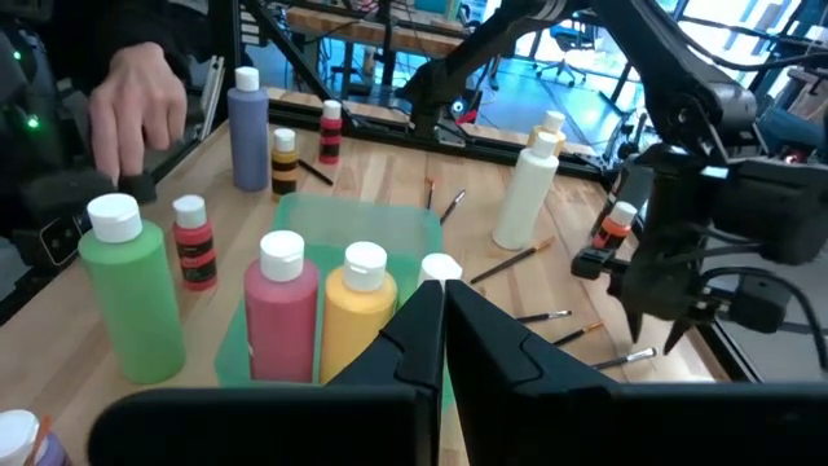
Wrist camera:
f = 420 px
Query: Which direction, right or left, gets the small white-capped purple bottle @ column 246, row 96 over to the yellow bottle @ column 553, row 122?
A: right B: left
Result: A
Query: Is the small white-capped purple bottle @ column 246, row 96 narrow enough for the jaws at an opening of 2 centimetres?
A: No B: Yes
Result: A
